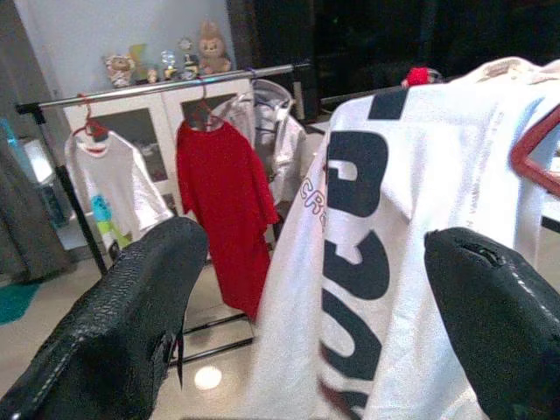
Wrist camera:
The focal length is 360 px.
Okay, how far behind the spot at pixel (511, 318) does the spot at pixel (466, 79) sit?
25.5 inches.
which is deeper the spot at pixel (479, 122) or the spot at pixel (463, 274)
The spot at pixel (479, 122).
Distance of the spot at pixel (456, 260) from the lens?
3.3 inches.
